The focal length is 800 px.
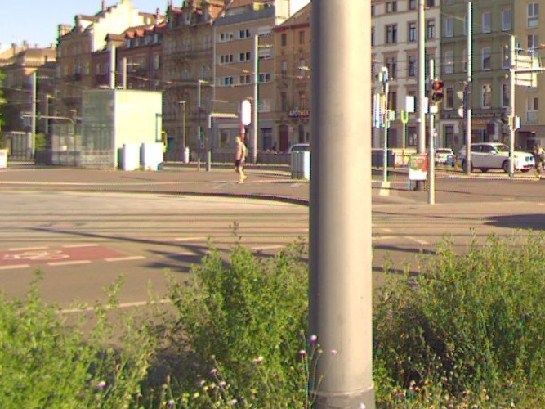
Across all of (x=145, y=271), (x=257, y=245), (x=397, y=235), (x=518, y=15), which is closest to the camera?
(x=257, y=245)

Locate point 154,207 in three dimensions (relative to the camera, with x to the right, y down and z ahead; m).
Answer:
(-2.50, 0.02, 19.09)

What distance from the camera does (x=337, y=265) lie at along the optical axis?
9.93 metres

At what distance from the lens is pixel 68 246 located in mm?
12052

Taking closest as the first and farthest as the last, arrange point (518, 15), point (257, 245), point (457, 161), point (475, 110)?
point (257, 245) < point (457, 161) < point (518, 15) < point (475, 110)

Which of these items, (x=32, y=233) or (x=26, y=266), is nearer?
(x=26, y=266)

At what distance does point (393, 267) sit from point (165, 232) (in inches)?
198

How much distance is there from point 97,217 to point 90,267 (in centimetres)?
656

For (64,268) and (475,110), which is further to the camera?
(475,110)

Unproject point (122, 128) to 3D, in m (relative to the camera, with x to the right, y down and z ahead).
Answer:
(-7.81, -4.06, 46.37)

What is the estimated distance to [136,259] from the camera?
11002mm

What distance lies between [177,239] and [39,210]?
254 inches

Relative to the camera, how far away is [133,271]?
992cm

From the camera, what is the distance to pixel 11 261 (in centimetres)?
1086

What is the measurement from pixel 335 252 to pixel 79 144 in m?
45.1

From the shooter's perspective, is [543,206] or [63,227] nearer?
[63,227]

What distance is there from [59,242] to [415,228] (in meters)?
5.47

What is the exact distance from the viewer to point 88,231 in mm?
14150

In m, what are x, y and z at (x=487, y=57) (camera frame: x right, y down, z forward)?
(19.62, -12.92, 71.57)

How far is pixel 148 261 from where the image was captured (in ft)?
35.2

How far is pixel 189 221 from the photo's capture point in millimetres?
15933

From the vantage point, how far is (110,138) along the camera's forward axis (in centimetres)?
4585

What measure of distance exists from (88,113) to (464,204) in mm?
32706
